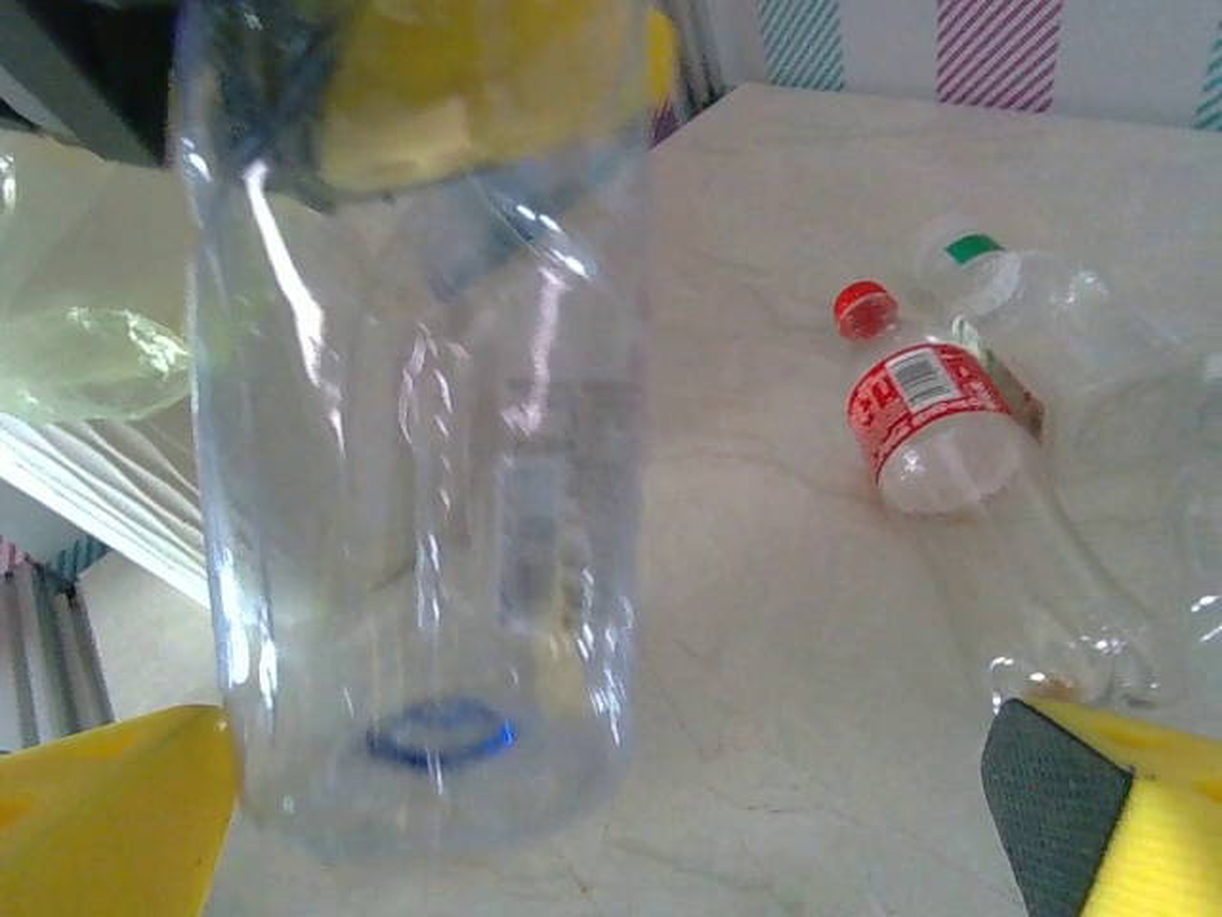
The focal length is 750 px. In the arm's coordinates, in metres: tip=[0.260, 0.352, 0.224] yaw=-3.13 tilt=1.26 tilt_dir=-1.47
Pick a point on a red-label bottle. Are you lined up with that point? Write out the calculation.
Red-label bottle: pixel (921, 411)
Going straight down, the gripper lands: below the image
Offset right in the image ≈ 0.089 m
Offset up in the image ≈ 0.188 m
Image right, in the arm's axes = (cos(yaw), sin(yaw)) = (cos(-3.13), sin(-3.13)) = (-1.000, -0.012)
Image up, in the arm's axes = (-sin(yaw), cos(yaw)) = (0.012, -1.000)
Move = offset right × image right + offset up × image up = 0.089 × (-1.000, -0.012) + 0.188 × (0.012, -1.000) = (-0.087, -0.189) m
Target = tip + move = (0.260, 0.352) + (-0.087, -0.189) = (0.173, 0.163) m
Distance to move = √((-0.087)² + (-0.189)²) = 0.208 m
Lined up (within 0.02 m)? 0.208 ≥ 0.02, so no
